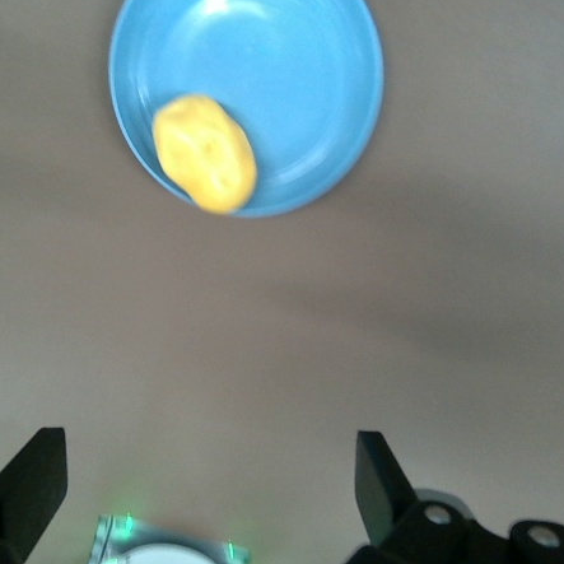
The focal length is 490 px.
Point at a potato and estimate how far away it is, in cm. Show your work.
Position in the image: (205, 152)
Edge pixels: (161, 108), (250, 197)
Apparent size = √((250 − 161)² + (197 − 108)²) = 126 px
Actual size ≈ 9.1 cm
Distance from the camera = focal length × actual size / apparent size = 490 × 9.1 / 126 = 35.4 cm
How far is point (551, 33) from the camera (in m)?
0.352
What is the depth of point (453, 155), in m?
0.392
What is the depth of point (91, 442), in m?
0.547
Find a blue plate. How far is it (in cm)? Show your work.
Position in the image: (301, 64)
Edge pixels: (110, 85), (383, 85)
Apparent size = 383 − 110 = 273 px
Actual size ≈ 19.9 cm
Distance from the camera = focal length × actual size / apparent size = 490 × 19.9 / 273 = 35.7 cm
